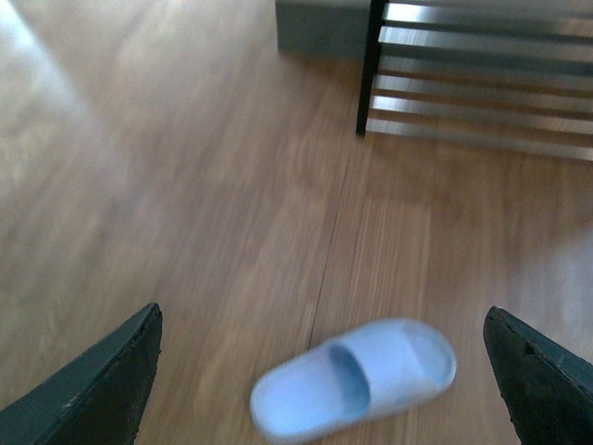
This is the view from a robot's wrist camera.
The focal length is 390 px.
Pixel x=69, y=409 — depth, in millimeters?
Close to 62 millimeters.
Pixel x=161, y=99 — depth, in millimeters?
Close to 720 millimeters.
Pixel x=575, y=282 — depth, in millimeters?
Close to 519 millimeters.
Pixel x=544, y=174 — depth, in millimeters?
Close to 612 millimeters.
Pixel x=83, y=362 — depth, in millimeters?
Close to 73 millimeters.
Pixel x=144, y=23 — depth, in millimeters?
Close to 843 millimeters.
